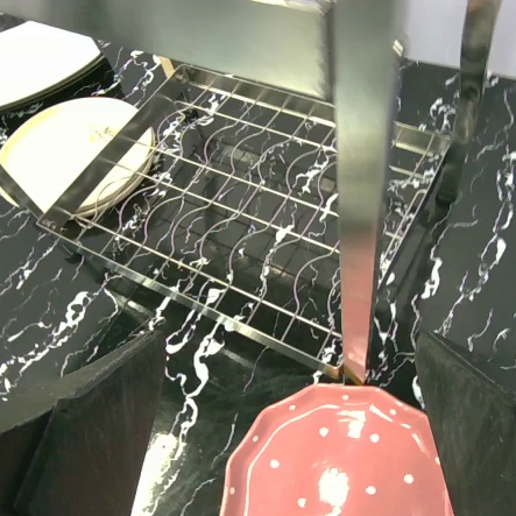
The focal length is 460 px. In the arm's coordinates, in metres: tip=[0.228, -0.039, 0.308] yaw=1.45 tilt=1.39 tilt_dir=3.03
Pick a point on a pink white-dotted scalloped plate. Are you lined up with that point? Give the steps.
Pink white-dotted scalloped plate: pixel (334, 474)
Going straight down, the gripper lands at: (316, 465)
Gap right in the picture ~ 0.015 m
Gap up in the picture ~ -0.007 m
Picture right, in the arm's axes = (cos(yaw), sin(yaw)) = (cos(1.45), sin(1.45)) = (0.121, 0.993)
Picture up, in the arm's axes = (-sin(yaw), cos(yaw)) = (-0.993, 0.121)
Move = gap right * picture right + gap up * picture up = 0.015 * (0.121, 0.993) + (-0.007) * (-0.993, 0.121) = (0.009, 0.014) m
Goal = tip + move = (0.228, -0.039) + (0.009, 0.014) = (0.237, -0.025) m
Distance to move = sqrt(0.009**2 + 0.014**2) = 0.017 m
Lined up (within 0.02 m)? 0.017 < 0.02, so yes
